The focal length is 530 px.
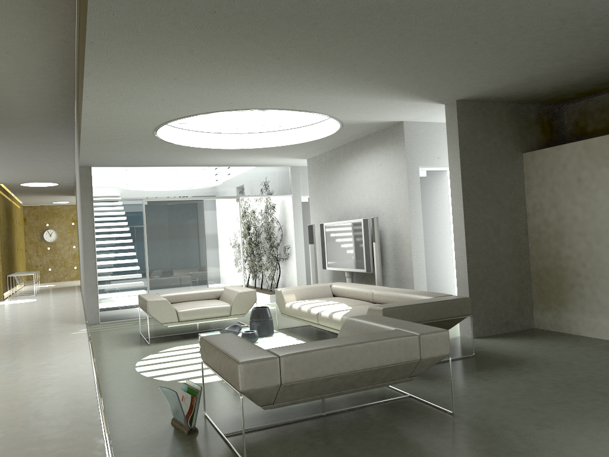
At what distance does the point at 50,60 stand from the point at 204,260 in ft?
16.0

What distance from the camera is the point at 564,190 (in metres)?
5.84

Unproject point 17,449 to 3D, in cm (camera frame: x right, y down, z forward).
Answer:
(-185, 143, 340)

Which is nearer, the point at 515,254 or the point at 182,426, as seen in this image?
the point at 182,426

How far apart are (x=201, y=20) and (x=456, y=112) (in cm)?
350

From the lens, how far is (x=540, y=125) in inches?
255

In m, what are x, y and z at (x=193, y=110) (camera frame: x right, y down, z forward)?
(-1.21, -1.28, 5.74)

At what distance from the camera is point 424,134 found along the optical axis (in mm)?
7064

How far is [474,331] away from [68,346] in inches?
205

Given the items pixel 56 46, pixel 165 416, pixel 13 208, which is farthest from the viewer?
pixel 13 208

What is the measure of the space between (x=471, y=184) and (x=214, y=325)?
14.1 ft

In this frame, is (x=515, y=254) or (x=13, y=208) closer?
(x=515, y=254)

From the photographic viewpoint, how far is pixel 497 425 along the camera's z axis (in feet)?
10.9

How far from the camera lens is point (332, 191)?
891cm

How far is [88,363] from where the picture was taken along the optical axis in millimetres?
5881

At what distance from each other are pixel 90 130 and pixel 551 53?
5.05 metres

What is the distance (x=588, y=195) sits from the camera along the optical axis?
18.3 feet

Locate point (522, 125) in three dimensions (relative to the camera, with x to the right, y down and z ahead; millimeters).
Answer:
(2633, -1239, 6371)

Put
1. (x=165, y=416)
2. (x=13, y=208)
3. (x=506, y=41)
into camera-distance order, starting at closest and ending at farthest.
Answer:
1. (x=165, y=416)
2. (x=506, y=41)
3. (x=13, y=208)

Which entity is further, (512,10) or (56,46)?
(56,46)

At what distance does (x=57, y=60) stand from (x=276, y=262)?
6.28 meters

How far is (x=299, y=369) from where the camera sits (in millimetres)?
3098

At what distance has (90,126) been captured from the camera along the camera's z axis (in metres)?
6.17
